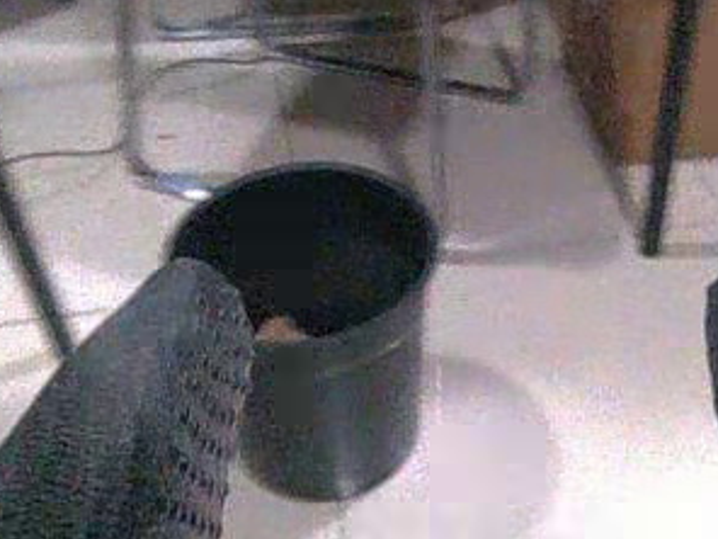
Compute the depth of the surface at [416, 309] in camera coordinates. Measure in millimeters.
882mm
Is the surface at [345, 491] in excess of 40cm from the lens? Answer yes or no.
yes
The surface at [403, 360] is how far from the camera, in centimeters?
91.3cm
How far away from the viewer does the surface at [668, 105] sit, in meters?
1.100m
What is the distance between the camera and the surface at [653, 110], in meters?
1.291m
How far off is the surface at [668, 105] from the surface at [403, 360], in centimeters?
44.8cm
